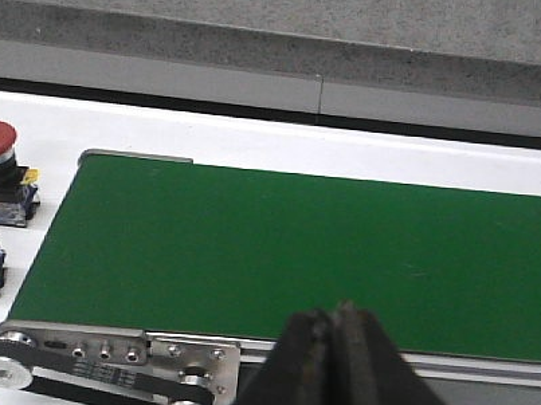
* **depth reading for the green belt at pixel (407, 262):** 418mm.
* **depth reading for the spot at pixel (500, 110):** 611mm.
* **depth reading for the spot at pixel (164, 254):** 413mm.
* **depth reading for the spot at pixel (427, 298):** 396mm.
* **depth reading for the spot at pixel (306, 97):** 630mm.
